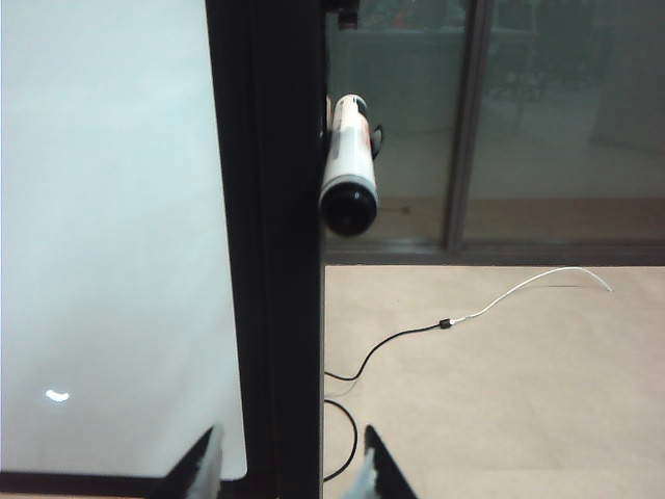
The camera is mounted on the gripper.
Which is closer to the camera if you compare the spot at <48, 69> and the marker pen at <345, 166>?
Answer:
marker pen at <345, 166>
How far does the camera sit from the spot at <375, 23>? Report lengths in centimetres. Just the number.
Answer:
143.2
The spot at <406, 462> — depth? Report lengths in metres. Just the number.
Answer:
1.074
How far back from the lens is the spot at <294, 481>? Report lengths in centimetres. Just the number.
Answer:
22.7
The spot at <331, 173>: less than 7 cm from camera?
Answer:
nope
